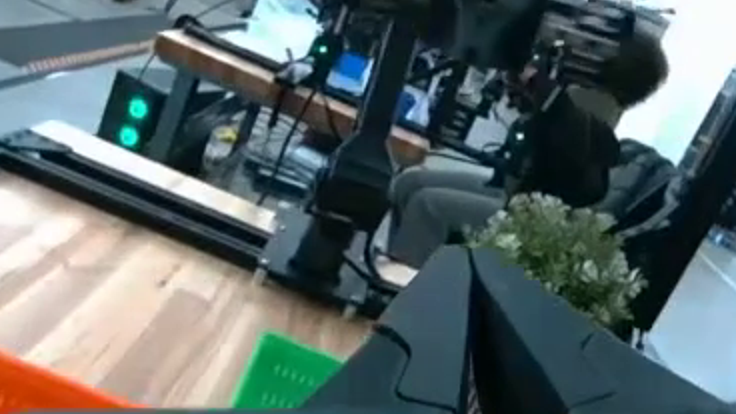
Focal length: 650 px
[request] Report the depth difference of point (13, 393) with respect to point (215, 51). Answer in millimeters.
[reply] Approximately -1418mm
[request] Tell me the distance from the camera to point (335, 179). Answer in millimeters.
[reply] Approximately 705mm
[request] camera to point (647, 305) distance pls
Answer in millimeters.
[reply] Approximately 733mm
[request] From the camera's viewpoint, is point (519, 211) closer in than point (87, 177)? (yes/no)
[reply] Yes
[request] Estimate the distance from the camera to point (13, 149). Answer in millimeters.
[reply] Approximately 752mm
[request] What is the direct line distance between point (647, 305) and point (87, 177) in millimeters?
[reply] Approximately 660mm
